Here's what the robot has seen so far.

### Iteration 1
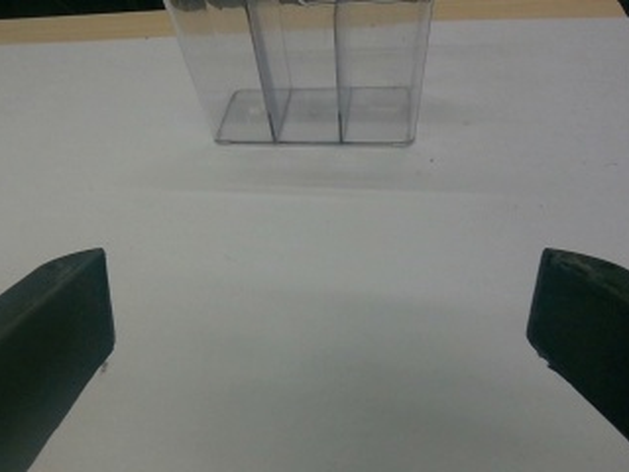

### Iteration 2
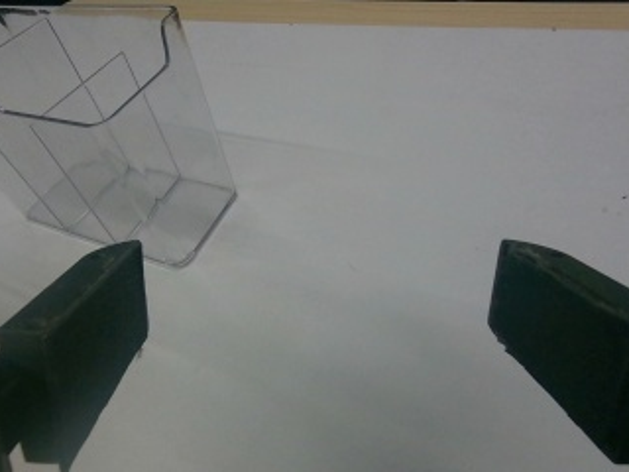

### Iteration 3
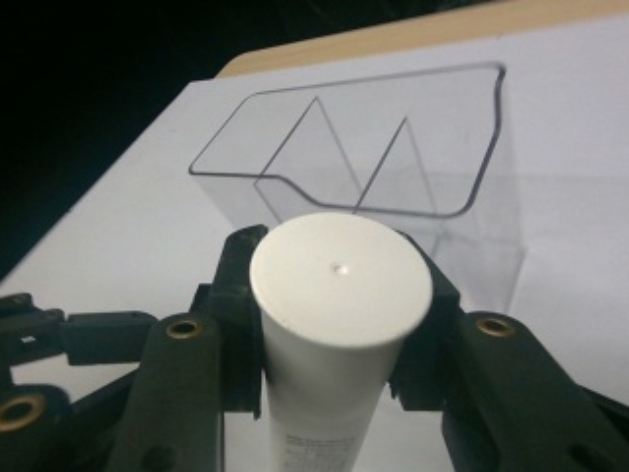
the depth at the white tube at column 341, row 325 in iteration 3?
Somewhere near 6.9 centimetres.
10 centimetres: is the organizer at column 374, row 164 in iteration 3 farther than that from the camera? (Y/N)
Y
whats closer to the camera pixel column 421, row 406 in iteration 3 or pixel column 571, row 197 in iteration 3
It's pixel column 421, row 406 in iteration 3.
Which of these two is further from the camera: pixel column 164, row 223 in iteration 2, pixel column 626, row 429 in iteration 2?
Probably pixel column 164, row 223 in iteration 2.
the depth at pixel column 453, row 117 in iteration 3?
Its depth is about 17.8 centimetres.
